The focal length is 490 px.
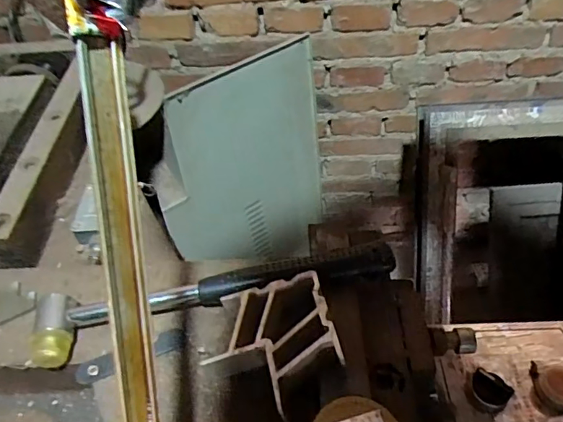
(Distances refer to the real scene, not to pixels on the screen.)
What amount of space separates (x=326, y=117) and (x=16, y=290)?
86.2 cm

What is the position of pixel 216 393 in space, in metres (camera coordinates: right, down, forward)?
(-0.040, 0.111, 0.299)

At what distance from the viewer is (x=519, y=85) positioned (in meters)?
1.066

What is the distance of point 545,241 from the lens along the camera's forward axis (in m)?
1.048

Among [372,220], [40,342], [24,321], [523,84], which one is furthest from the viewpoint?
[372,220]

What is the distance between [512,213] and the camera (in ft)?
3.381

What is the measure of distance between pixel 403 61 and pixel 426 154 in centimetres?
23.1

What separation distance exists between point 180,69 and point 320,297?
2.742ft

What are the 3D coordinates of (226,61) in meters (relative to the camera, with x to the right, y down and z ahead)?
(-0.114, -0.309, 1.012)

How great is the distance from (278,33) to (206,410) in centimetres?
82.2

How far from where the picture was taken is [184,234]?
3.405 feet

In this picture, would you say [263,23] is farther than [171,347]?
Yes

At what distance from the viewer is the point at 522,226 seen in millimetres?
1040

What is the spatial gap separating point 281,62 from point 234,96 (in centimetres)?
11.1

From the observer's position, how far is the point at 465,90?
42.29 inches

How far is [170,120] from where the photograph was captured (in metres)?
0.888

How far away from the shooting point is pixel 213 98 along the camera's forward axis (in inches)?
34.72

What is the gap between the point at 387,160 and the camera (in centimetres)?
121.3

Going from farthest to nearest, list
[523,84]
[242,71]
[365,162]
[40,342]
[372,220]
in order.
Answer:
[372,220], [365,162], [523,84], [242,71], [40,342]

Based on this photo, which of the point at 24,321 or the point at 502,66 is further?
the point at 502,66

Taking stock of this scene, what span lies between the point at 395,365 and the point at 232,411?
104 mm

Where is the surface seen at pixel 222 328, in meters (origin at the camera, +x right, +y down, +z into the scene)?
(-0.039, 0.079, 0.329)

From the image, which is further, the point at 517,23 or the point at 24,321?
the point at 517,23
